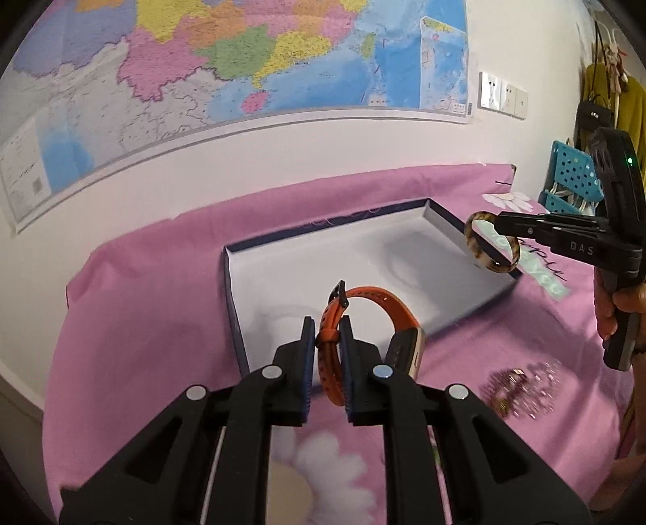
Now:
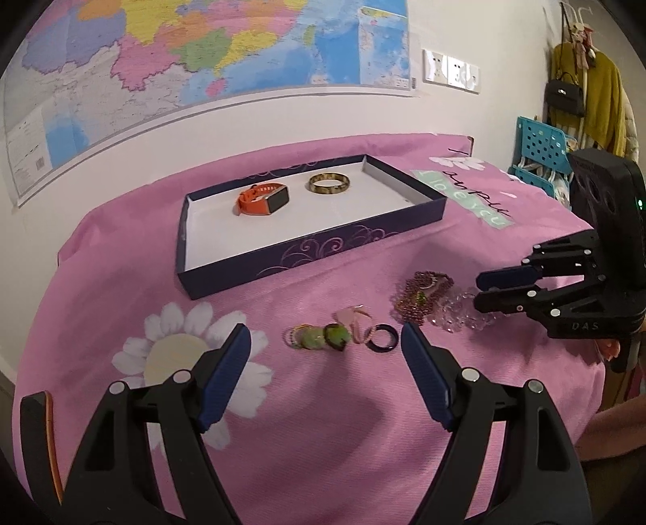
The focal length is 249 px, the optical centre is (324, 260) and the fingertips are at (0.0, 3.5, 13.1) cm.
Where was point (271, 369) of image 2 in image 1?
[373, 493]
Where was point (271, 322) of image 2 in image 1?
[366, 445]
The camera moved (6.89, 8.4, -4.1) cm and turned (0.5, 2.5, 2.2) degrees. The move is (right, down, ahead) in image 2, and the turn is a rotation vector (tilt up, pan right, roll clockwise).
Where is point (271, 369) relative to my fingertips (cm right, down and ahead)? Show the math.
In image 1: (373, 493)
Lens distortion: too large to triangulate
Depth by eye ≈ 15.0 cm
Right of the camera ≈ -3.5 cm
Down from the camera ≈ 7.2 cm
Offset = (right, down, depth) - fingertips = (-3.5, 7.2, 15.0) - (0.0, 3.5, 13.1) = (-3.5, 3.7, 1.9) cm
If I closed now, would that point be between the fingertips? no
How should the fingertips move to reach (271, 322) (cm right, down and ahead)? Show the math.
In image 1: (366, 445)
Lens distortion: too large to triangulate
Depth by eye ≈ 18.1 cm
Right of the camera ≈ -4.0 cm
Down from the camera ≈ 4.7 cm
Offset = (right, down, depth) - fingertips = (-4.0, 4.7, 18.1) - (0.0, 3.5, 13.1) = (-4.0, 1.2, 5.0) cm
If I closed now, would that point be between the fingertips? no
